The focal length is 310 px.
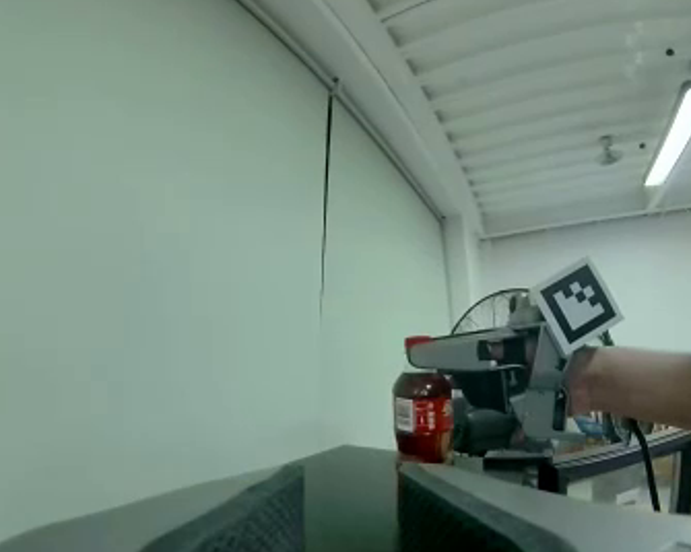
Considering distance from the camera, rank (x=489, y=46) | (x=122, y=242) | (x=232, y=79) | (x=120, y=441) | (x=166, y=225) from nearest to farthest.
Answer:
1. (x=120, y=441)
2. (x=122, y=242)
3. (x=166, y=225)
4. (x=232, y=79)
5. (x=489, y=46)

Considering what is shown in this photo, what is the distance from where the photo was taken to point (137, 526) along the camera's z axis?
5.6 centimetres

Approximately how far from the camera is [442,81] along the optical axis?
5.850 feet

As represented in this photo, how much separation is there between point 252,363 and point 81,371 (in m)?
0.446

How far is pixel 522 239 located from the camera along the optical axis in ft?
10.620

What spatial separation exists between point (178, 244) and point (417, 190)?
6.496 feet

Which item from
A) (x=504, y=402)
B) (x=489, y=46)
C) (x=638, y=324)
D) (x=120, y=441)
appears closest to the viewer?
(x=504, y=402)

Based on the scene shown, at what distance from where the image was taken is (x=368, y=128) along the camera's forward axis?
67.49 inches

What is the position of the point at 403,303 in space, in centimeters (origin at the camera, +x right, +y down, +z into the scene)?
(34.0, 16.2, 180.4)

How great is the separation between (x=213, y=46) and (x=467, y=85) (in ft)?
5.149

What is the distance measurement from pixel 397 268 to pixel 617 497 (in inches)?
60.00

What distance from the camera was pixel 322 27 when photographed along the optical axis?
3.850 ft

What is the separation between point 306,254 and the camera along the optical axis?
1.124 meters

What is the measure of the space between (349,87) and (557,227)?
111.23 inches

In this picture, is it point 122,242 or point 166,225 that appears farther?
point 166,225

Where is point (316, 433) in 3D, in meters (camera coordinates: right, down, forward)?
(-0.105, 0.553, 1.002)

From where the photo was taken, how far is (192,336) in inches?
27.84

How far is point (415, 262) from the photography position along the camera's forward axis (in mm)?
2071

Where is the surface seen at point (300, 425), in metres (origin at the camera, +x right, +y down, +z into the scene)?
(-0.154, 0.493, 0.951)

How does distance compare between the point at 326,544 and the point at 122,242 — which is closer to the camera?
the point at 326,544

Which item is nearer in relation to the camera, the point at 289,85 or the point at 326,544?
the point at 326,544

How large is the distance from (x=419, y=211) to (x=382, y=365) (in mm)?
1336

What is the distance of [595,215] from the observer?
275.2 centimetres
